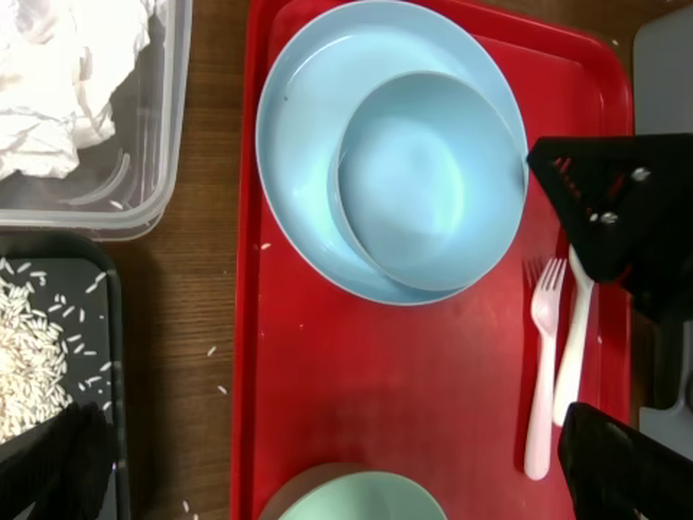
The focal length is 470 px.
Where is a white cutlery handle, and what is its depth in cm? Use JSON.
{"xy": [572, 360], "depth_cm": 34.0}
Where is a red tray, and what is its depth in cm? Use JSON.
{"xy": [386, 387], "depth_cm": 29.8}
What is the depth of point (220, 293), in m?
0.265
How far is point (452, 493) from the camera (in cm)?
31.4
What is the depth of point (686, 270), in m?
0.171
